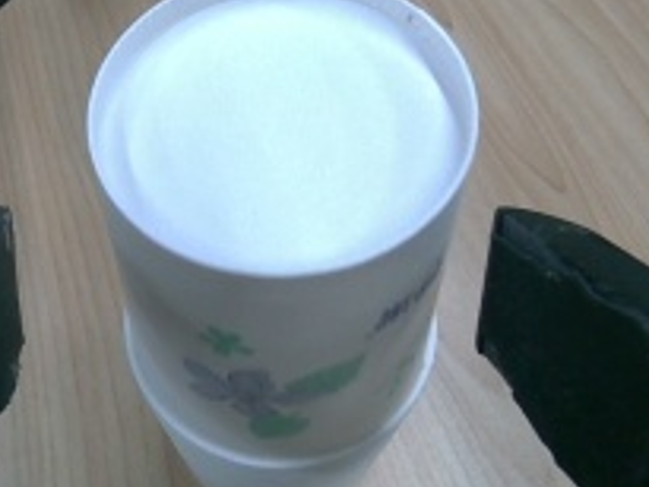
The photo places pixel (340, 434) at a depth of 0.144 metres.
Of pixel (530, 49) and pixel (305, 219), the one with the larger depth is pixel (530, 49).
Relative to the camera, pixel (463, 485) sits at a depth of 0.249 metres.
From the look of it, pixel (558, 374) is 0.091 metres from the camera.
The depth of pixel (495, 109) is 0.323 metres.
